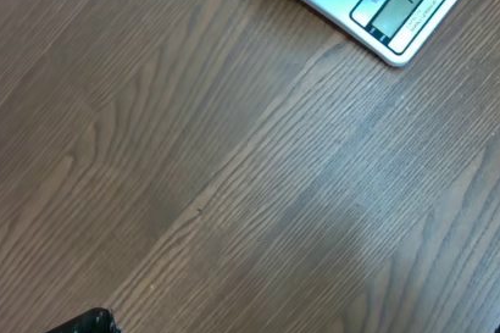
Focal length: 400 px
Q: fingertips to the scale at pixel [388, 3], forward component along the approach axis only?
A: 11.5in.
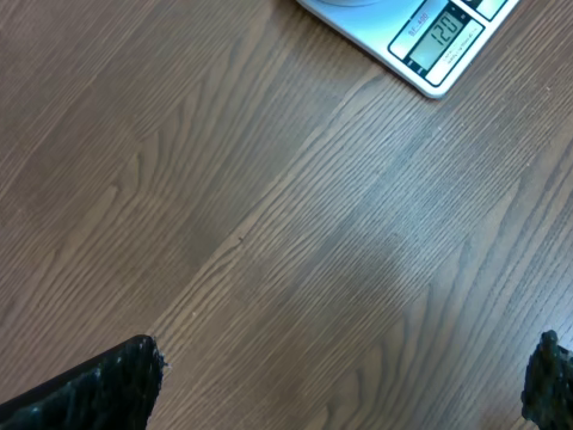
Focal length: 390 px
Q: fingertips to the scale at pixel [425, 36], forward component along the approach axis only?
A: 11.5in.
